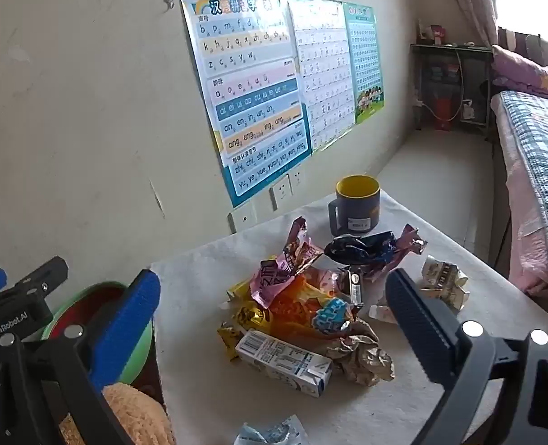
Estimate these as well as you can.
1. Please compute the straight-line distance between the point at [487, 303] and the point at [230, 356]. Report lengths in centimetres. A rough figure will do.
Around 39cm
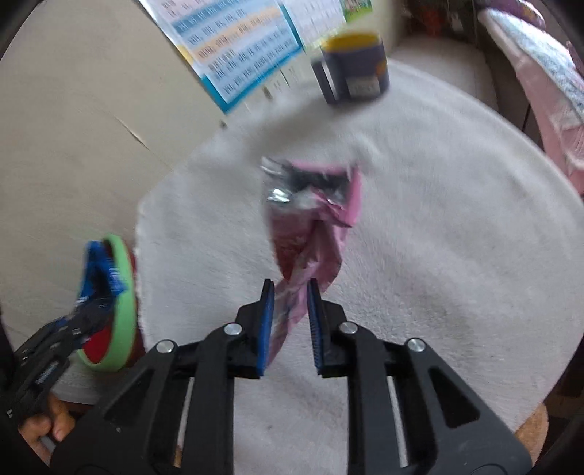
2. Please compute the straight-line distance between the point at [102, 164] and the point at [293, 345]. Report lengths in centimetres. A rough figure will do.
Around 47cm
